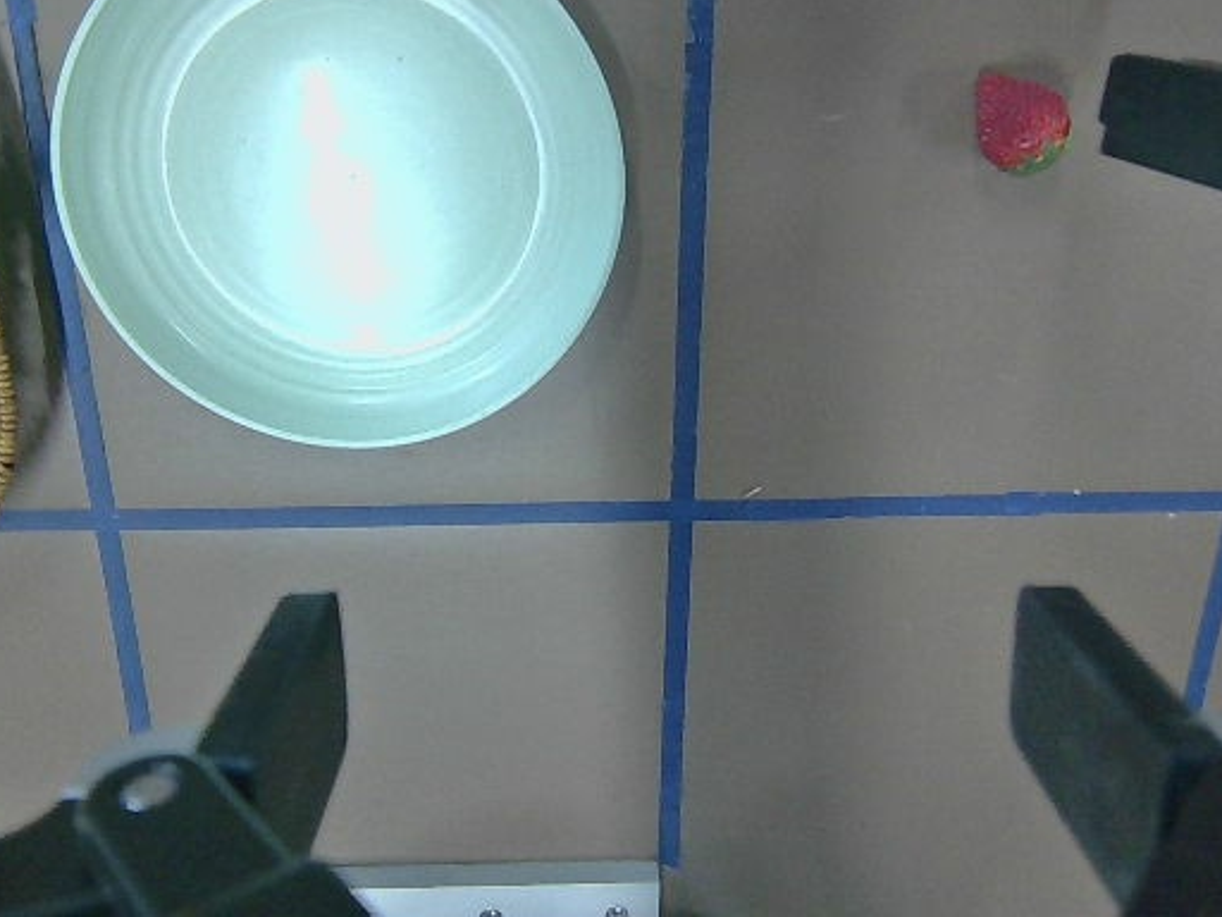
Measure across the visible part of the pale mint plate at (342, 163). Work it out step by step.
Physical size ≈ 19.6 cm
Edge pixels: (53, 165), (621, 165)
Size in the image = 621 − 53 = 568 px
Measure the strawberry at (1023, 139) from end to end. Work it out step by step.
Physical size ≈ 3.3 cm
Edge pixels: (1023, 79), (1023, 173)
Size in the image = 173 − 79 = 94 px
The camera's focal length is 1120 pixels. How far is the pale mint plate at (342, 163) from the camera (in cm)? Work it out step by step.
Depth = focal length × physical size ÷ size in the image = 1120 × 19.6 ÷ 568 = 38.6 cm
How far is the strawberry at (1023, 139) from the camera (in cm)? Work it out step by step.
Depth = focal length × physical size ÷ size in the image = 1120 × 3.3 ÷ 94 = 39.3 cm
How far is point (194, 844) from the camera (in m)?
0.091
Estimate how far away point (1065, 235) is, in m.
0.430
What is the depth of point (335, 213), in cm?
41.0
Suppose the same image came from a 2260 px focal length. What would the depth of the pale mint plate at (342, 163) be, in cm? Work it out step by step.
Depth = focal length × physical size ÷ size in the image = 2260 × 19.6 ÷ 568 = 78.0 cm
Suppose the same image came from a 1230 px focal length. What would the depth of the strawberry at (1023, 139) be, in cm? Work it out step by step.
Depth = focal length × physical size ÷ size in the image = 1230 × 3.3 ÷ 94 = 43.2 cm
